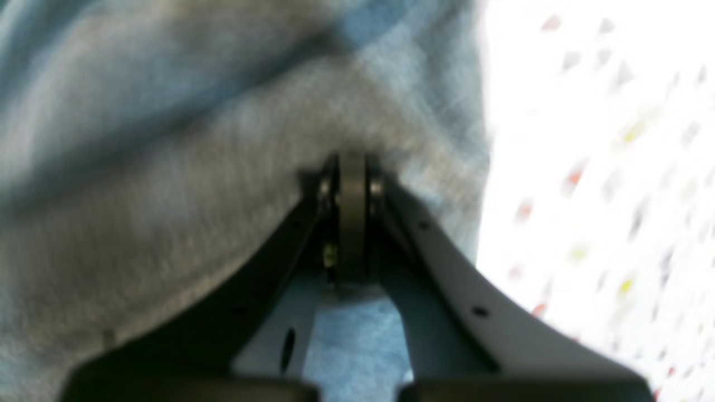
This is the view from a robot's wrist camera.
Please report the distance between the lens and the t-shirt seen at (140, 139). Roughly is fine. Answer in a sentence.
The camera is separated from the t-shirt seen at (140, 139) by 0.10 m.
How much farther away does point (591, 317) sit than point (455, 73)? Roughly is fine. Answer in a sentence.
The additional distance from the camera to point (591, 317), beyond point (455, 73), is 0.03 m.
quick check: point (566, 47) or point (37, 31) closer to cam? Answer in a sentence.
Of point (566, 47) and point (37, 31), the camera is closer to point (37, 31).
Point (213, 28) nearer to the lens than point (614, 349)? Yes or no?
yes
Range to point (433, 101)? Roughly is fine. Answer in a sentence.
Looking through the camera, point (433, 101) is about 0.11 m away.
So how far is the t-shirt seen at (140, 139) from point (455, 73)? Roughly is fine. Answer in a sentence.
distance from the t-shirt seen at (140, 139) to point (455, 73) is roughly 0.11 m
